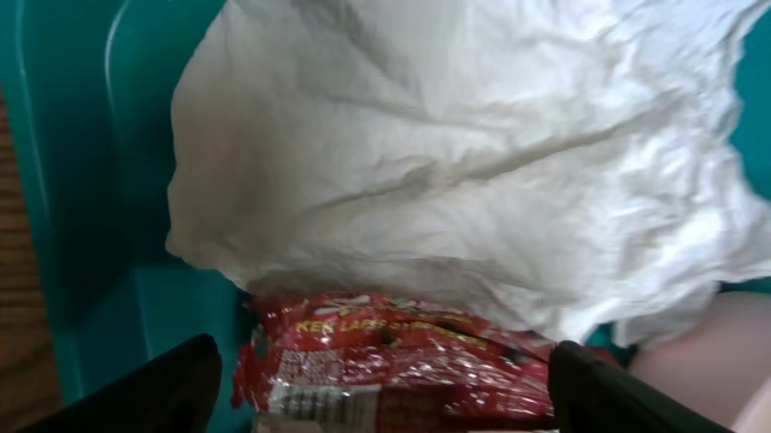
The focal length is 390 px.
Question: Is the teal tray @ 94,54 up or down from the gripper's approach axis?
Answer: up

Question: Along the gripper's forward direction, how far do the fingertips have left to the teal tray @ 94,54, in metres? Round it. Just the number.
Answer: 0.04

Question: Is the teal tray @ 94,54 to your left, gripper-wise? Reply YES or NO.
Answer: YES.

